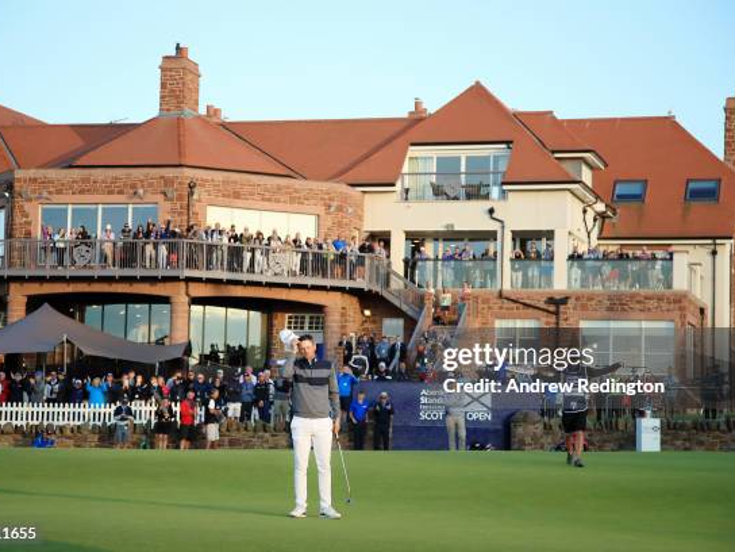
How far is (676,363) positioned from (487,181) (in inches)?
673

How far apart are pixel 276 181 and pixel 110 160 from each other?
548 centimetres

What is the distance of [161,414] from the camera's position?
39237 mm

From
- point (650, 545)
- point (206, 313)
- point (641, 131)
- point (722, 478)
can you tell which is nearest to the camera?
point (650, 545)

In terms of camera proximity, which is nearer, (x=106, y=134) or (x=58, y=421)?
(x=58, y=421)

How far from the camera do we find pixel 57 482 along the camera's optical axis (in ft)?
74.8

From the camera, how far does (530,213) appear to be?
176ft

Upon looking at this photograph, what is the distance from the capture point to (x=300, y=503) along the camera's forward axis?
17.7 metres

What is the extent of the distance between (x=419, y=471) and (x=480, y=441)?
14.0 meters

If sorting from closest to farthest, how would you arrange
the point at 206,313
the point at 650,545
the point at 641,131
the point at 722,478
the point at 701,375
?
1. the point at 650,545
2. the point at 722,478
3. the point at 701,375
4. the point at 206,313
5. the point at 641,131

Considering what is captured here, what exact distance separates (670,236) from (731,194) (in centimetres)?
317

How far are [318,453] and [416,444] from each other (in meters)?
21.5

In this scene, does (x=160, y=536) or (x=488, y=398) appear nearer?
(x=160, y=536)

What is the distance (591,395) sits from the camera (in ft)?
128

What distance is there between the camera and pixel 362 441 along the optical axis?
1532 inches

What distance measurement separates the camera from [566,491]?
21.3 metres

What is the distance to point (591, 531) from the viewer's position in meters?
17.3

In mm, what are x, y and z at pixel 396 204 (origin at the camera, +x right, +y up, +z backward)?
(981, 2397, -54793)

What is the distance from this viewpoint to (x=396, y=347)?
46291 millimetres

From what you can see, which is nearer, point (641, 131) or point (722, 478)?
point (722, 478)

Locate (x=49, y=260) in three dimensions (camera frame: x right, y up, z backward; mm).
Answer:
(-9805, 479, -49881)

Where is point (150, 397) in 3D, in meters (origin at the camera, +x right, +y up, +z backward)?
(-5.64, -3.14, -42.11)

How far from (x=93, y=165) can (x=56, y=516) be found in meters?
35.7
